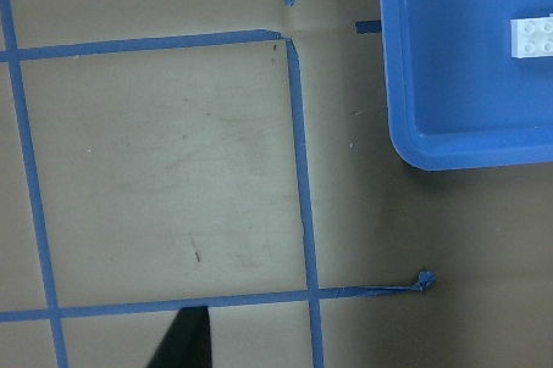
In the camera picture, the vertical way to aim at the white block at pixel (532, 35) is up.
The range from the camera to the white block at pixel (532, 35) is 467 mm.
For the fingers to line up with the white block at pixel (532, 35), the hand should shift 142 mm to the right.
